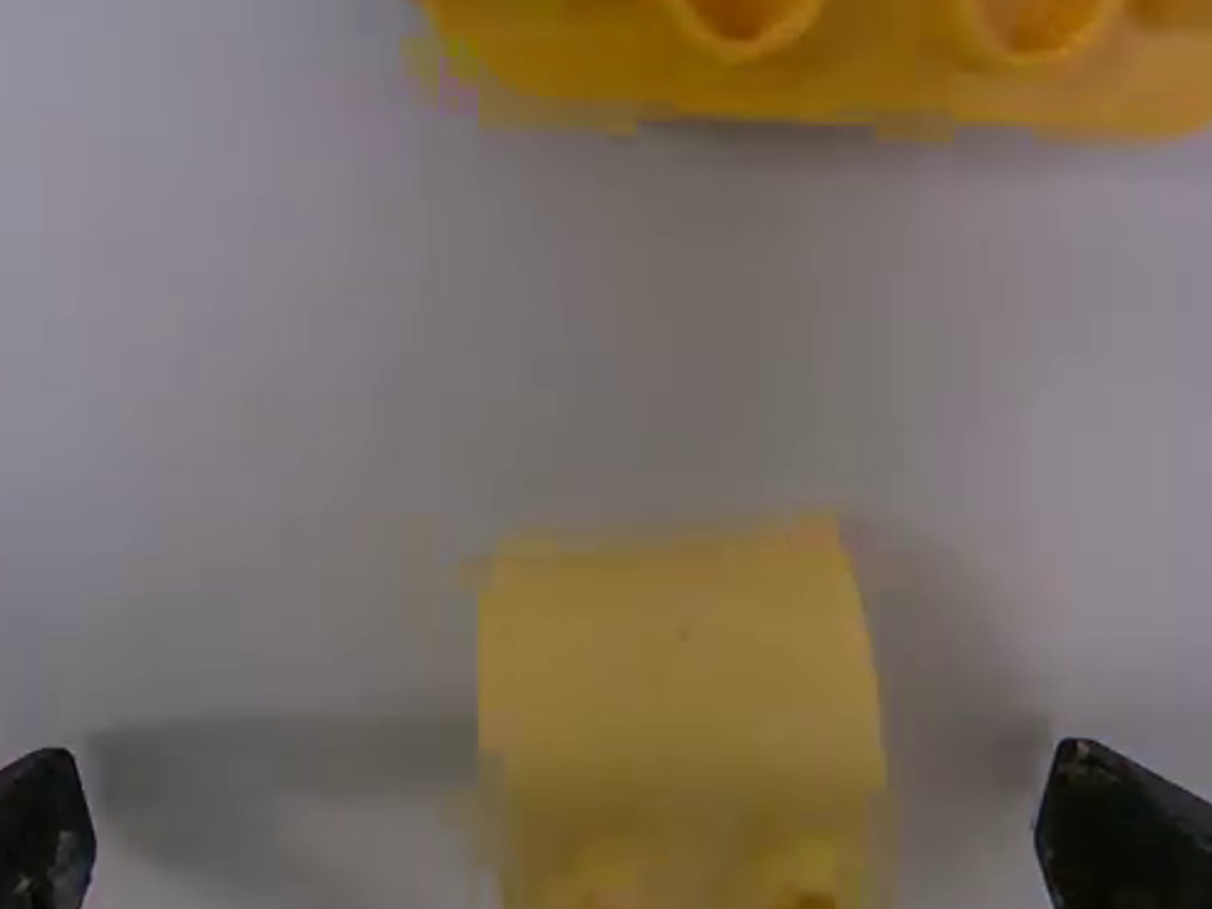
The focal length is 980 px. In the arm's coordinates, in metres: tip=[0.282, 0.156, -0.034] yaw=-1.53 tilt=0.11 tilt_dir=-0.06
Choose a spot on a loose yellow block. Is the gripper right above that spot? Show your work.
Loose yellow block: at (680, 669)
Spot straight below the gripper: (568, 800)
Error right in the image ≈ 0.009 m
Error up in the image ≈ 0.024 m
Image right, in the arm's axes = (cos(yaw), sin(yaw)) = (cos(-1.53), sin(-1.53)) = (0.041, -0.999)
Image up, in the arm's axes = (-sin(yaw), cos(yaw)) = (0.999, 0.041)
Move = error right * image right + error up * image up = 0.009 * (0.041, -0.999) + 0.024 * (0.999, 0.041) = (0.024, -0.008) m
Target = tip + move = (0.282, 0.156) + (0.024, -0.008) = (0.306, 0.148) m
Length of the move = sqrt(0.024^2 + (-0.008)^2) = 0.025 m
Lined up (within 0.02 m)? 0.025 >= 0.02, so no
